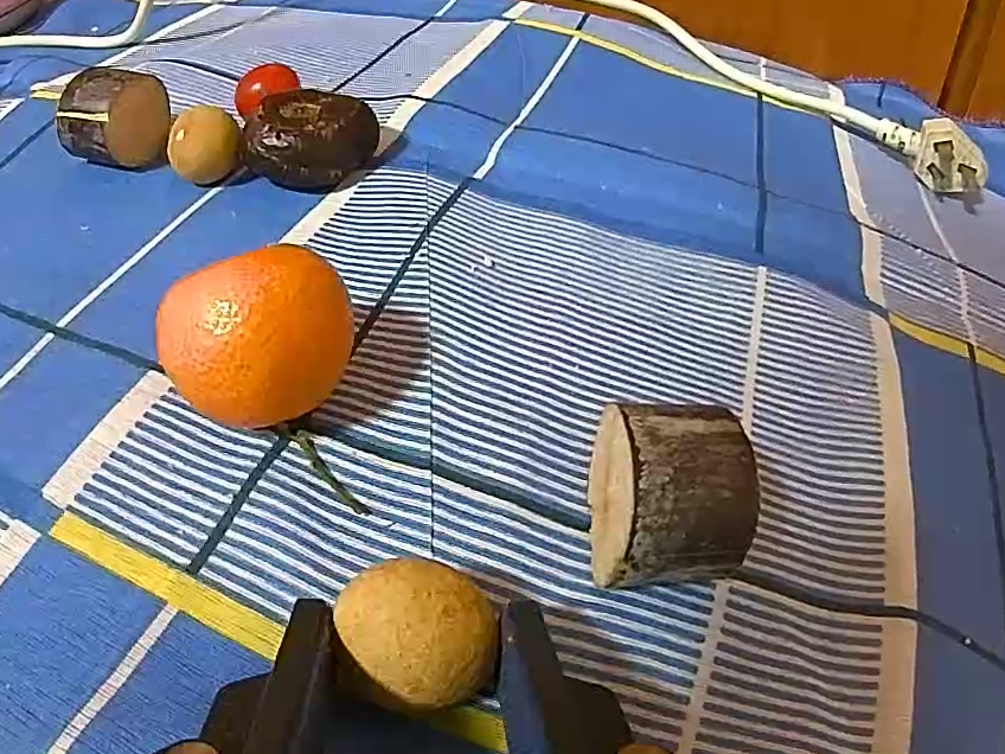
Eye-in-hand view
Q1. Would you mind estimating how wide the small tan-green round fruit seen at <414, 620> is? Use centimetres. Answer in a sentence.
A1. Side to side, the width of the small tan-green round fruit seen at <414, 620> is about 2 cm.

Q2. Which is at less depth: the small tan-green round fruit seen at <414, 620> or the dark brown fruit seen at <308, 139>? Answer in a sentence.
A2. Depth-wise, of the small tan-green round fruit seen at <414, 620> and the dark brown fruit seen at <308, 139>, the nearer is the small tan-green round fruit.

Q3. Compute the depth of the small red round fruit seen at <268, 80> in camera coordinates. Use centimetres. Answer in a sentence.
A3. Along the camera's viewing axis, the small red round fruit seen at <268, 80> is 24 cm out.

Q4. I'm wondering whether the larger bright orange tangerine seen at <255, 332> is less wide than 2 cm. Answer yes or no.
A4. No

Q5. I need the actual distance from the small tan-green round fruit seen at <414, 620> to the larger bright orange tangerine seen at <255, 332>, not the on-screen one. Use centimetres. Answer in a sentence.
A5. The direct distance between the small tan-green round fruit seen at <414, 620> and the larger bright orange tangerine seen at <255, 332> works out to 6 cm.

